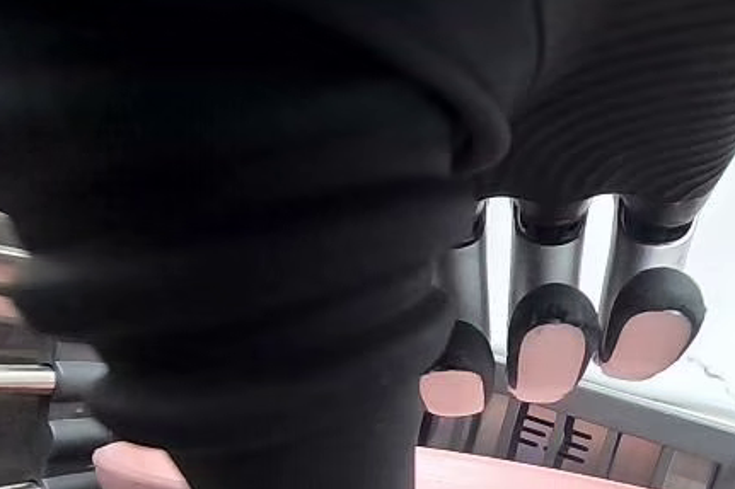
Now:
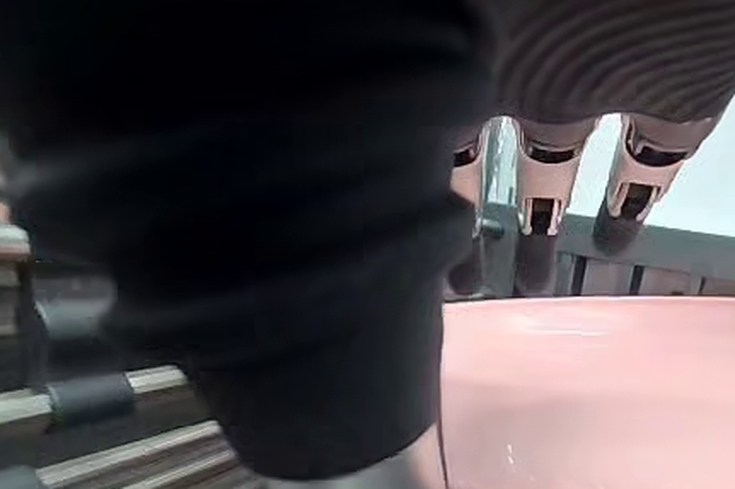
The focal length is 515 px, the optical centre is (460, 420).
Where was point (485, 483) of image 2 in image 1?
out of view
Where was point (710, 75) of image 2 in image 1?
on the gripper
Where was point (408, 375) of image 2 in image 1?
on the gripper
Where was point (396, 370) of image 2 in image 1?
on the gripper
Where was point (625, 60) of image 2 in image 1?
on the gripper
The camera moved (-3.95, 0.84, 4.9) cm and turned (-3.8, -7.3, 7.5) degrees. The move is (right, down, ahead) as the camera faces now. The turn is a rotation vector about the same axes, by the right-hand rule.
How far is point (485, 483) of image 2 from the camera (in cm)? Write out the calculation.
Same point in image 1: out of view, so can't triangulate
Depth by eye ≈ 12.7 cm
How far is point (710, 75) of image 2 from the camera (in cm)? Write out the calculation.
Same point in image 1: it moves with the camera, so can't triangulate
Depth by eye ≈ 6.6 cm
